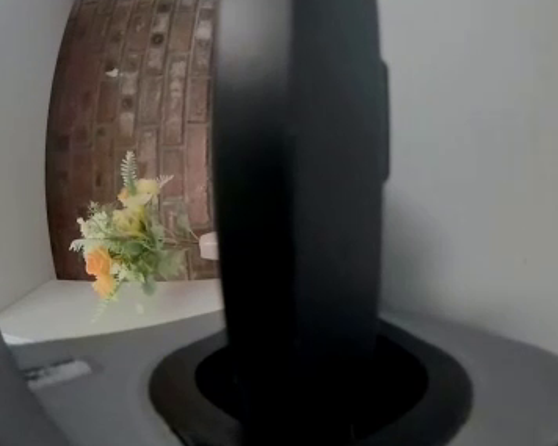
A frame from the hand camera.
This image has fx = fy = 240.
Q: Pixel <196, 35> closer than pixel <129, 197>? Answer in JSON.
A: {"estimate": false}
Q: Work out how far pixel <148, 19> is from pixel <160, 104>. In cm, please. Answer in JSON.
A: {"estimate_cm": 25.3}
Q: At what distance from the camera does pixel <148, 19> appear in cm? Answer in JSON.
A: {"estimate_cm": 46.0}
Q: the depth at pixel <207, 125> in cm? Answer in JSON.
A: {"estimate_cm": 54.5}
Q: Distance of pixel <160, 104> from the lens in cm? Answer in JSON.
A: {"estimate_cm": 51.4}
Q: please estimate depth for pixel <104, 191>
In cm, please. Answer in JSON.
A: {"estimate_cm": 52.6}
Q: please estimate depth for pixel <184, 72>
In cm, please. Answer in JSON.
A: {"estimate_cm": 50.8}
